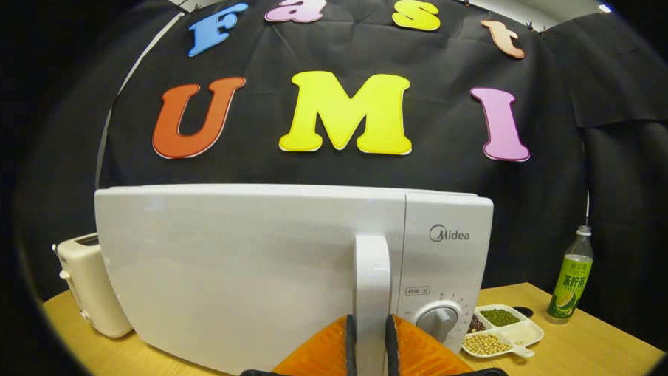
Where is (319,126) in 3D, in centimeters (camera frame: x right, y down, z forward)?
(-4.2, -18.0, 59.3)

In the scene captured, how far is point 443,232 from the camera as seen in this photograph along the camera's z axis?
136 millimetres

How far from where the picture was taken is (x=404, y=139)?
57.6 cm

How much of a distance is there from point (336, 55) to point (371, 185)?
0.467 metres

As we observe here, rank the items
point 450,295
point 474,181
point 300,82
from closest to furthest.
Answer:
point 450,295 < point 474,181 < point 300,82

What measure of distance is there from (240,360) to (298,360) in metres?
0.131

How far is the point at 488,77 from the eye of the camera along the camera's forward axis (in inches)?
23.07

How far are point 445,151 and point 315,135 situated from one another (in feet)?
1.105

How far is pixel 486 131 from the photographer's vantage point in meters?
0.558

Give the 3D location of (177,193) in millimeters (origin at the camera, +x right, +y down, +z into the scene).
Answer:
(-122, -1, 153)

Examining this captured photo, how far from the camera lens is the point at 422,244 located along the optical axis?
13.7 cm

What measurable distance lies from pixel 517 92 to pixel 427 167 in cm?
50.0

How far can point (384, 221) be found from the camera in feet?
0.457

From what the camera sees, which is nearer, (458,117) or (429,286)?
(429,286)

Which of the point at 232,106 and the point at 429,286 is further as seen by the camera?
the point at 232,106

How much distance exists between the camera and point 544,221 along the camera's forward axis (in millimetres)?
508

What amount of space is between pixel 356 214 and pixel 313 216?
0.026 m

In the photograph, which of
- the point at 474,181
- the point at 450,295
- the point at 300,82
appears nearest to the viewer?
the point at 450,295

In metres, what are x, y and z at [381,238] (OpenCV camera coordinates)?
(0.028, 0.034, 0.135)

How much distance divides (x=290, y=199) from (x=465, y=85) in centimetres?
71.7

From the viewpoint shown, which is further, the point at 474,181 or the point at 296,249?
the point at 474,181

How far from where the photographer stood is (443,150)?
0.562 meters

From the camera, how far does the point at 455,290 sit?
13.5 centimetres
